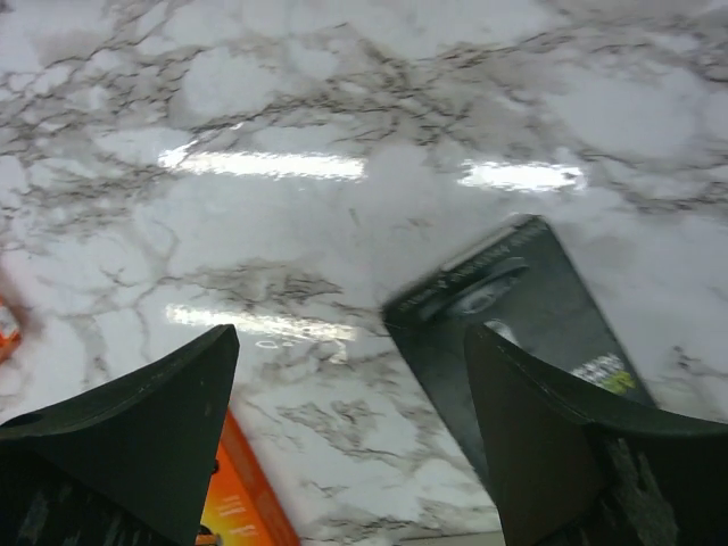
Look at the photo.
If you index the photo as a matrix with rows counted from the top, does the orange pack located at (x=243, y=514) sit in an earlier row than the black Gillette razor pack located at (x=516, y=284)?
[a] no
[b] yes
a
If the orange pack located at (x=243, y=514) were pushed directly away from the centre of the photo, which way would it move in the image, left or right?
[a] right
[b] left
b
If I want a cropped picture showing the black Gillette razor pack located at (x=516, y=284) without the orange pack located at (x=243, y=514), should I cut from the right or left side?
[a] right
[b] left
b
